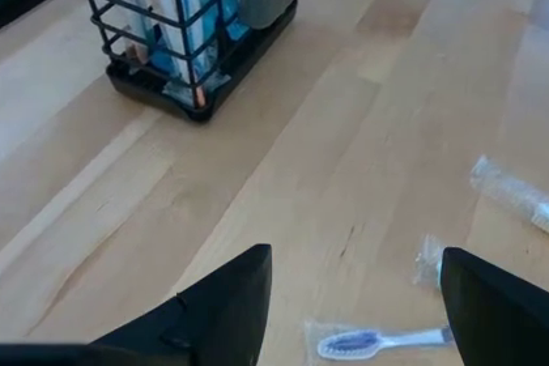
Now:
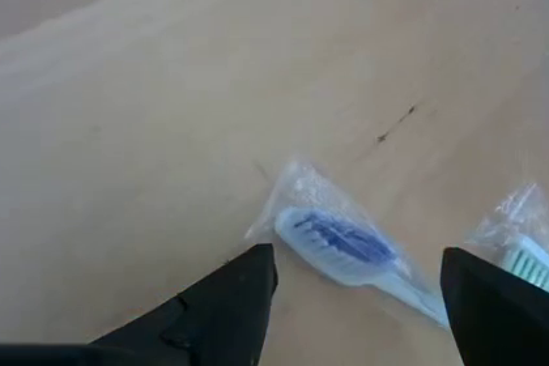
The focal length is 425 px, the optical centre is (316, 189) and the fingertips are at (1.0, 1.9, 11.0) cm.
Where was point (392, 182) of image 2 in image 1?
[357, 283]
